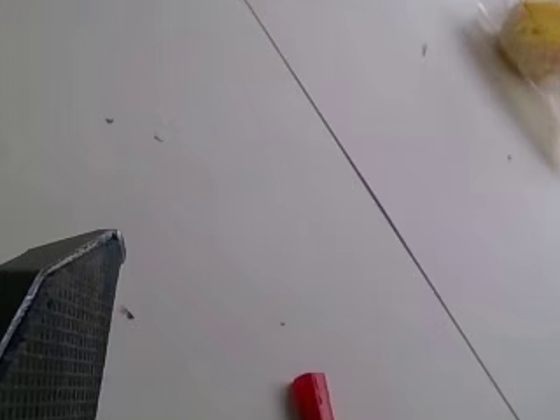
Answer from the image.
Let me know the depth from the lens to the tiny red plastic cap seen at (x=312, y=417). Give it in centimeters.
21.4 centimeters

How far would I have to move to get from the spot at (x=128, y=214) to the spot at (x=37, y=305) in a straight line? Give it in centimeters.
15.3 centimeters

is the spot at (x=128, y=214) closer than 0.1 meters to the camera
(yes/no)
no

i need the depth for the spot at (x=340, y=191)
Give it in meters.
0.297 meters

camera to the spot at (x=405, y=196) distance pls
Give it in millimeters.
323 millimeters

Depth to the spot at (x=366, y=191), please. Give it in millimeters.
308 millimeters

